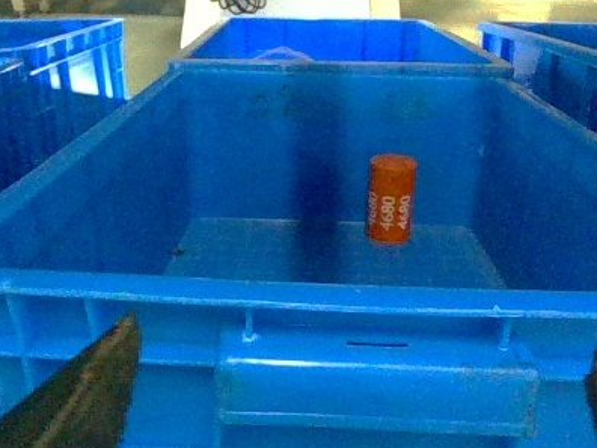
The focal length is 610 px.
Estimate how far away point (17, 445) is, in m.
0.072
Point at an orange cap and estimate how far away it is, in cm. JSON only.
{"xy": [392, 169], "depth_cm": 56.5}
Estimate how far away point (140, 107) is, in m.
0.445
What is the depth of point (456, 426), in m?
0.196
